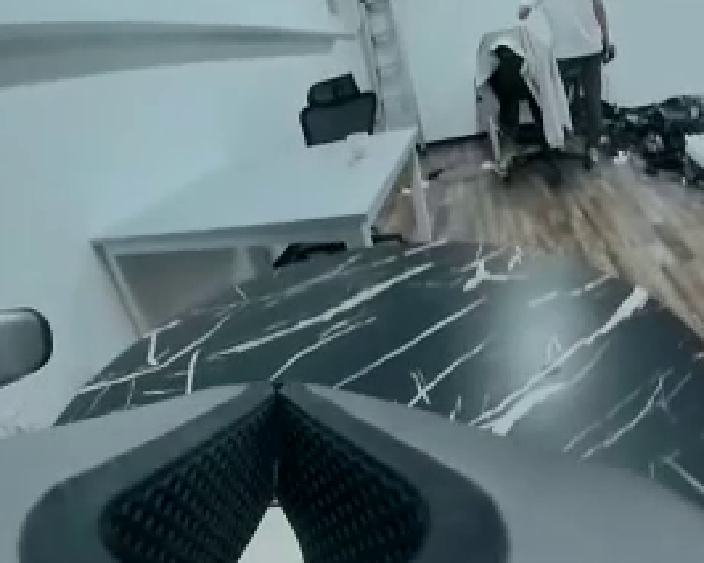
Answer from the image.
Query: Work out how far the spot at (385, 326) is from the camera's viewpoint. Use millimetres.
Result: 568 mm from the camera.
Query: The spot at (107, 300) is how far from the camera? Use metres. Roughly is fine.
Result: Estimated at 1.27 m.
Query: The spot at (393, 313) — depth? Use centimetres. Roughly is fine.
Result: I'd estimate 59 cm.
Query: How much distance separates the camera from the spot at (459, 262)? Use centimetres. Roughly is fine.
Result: Maybe 67 cm.
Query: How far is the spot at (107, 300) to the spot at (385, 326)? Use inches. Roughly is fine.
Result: It's about 45 in.
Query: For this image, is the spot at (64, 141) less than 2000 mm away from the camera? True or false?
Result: true
